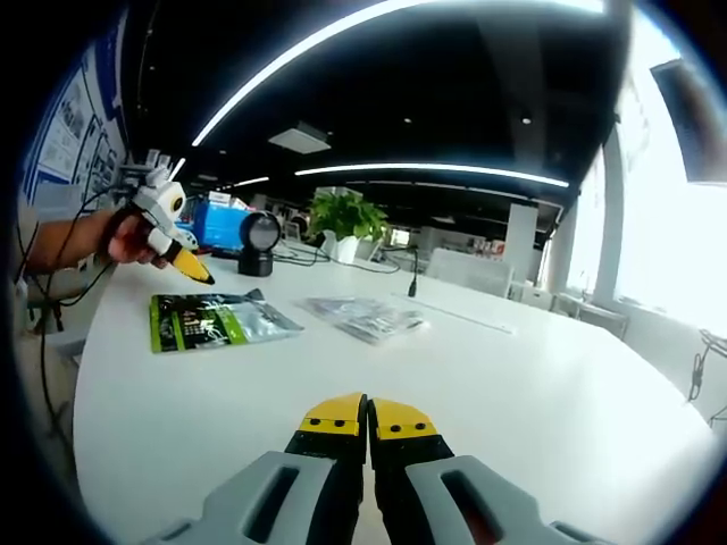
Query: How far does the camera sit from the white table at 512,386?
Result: 20.3 centimetres.
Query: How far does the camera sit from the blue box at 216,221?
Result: 64.3 centimetres.
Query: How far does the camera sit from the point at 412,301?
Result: 53.2 centimetres.
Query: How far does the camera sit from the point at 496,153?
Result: 301.6 centimetres.
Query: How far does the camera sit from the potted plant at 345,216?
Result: 95.8 centimetres.
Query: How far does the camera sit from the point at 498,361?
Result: 26.8 centimetres.
